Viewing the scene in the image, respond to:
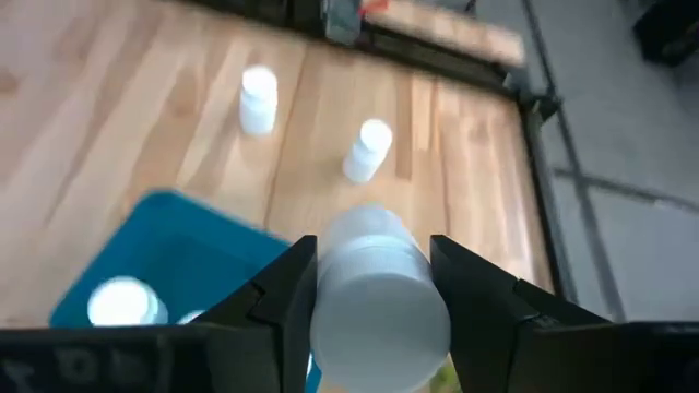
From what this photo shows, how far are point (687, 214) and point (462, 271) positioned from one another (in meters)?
2.43

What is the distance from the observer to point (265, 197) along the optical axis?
0.38m

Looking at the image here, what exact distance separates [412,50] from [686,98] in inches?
110.57

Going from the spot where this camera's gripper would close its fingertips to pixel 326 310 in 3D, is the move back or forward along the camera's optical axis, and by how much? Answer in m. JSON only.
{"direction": "back", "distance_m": 0.027}

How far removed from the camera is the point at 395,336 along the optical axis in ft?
0.28

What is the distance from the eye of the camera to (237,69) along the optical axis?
45.9cm

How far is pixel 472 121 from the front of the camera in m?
0.53

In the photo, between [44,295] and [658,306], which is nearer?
[44,295]

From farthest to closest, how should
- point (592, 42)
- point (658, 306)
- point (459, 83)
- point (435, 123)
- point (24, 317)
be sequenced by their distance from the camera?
point (592, 42) → point (658, 306) → point (459, 83) → point (435, 123) → point (24, 317)

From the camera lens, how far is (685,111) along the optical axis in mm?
2252

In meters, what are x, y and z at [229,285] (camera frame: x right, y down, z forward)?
(-0.108, 0.085, 0.327)

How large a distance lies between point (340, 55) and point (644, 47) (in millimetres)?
2902

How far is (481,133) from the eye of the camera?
52.1 cm

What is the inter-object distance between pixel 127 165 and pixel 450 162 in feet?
1.25

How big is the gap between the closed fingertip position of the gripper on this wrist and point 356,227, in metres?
0.01

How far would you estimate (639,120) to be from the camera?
2.11 metres

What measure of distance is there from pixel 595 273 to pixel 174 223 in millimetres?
1673

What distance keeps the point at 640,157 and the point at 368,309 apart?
246.7 cm

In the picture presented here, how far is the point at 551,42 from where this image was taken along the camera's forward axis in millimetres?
2265

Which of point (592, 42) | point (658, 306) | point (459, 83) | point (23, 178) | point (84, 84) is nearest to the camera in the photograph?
point (23, 178)

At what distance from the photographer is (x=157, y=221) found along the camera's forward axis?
0.34 meters

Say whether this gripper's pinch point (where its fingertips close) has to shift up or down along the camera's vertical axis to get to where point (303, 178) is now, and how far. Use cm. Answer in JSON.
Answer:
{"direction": "up", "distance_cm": 3.5}

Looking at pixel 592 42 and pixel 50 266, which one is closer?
pixel 50 266

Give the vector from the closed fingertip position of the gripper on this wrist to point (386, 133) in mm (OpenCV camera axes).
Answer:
(31, -82, 269)

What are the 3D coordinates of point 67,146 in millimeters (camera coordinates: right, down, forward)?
(-281, -47, 352)

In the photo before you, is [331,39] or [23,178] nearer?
[23,178]

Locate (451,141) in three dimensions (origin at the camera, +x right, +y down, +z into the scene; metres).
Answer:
(0.146, -0.073, 0.497)
